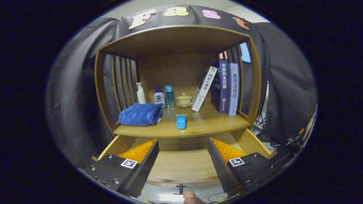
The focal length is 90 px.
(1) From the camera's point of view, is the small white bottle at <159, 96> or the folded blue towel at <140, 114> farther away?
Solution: the small white bottle
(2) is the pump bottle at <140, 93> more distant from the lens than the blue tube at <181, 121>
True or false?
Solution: true
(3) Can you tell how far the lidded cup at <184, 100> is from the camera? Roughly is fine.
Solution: about 49 centimetres
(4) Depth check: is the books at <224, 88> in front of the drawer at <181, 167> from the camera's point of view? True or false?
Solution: false
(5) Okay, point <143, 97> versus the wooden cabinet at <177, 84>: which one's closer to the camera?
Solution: point <143, 97>
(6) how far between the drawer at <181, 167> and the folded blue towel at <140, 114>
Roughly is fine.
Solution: about 26 centimetres
